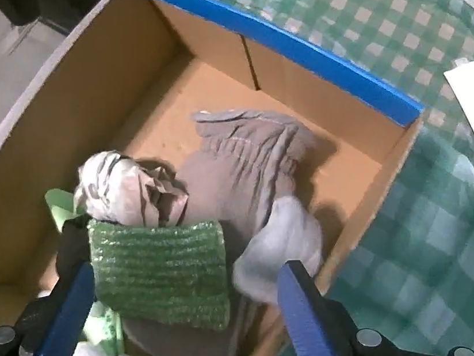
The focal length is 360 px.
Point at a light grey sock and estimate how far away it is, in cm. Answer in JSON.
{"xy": [282, 250], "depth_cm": 20.0}
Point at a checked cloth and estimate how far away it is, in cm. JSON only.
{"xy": [457, 265], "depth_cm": 21.5}
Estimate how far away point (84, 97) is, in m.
0.279
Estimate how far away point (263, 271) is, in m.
0.199
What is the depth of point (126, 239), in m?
0.240
